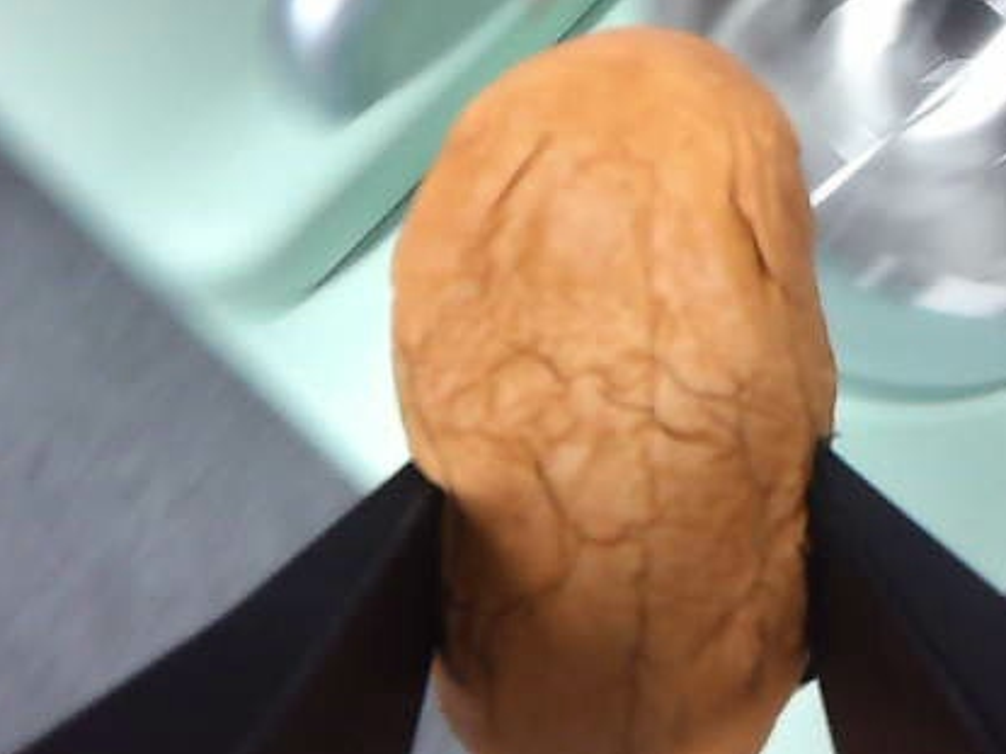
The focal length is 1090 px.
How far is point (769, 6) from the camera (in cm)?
29.0
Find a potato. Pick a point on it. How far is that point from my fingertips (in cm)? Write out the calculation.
Where the fingertips would meet: at (624, 486), depth: about 12.3 cm
Potato: at (614, 362), depth: about 11.0 cm
Ahead = object depth - fingertip depth = 11.0 - 12.3 = -1.3 cm
Right of the fingertips: about -0.1 cm
Down from the fingertips: about -1.6 cm
Distance = sqrt(ahead^2 + right^2 + down^2) = sqrt((-1.3)^2 + (-0.1)^2 + (-1.6)^2) = 2.1 cm
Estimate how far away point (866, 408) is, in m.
0.287
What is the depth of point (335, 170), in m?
0.273
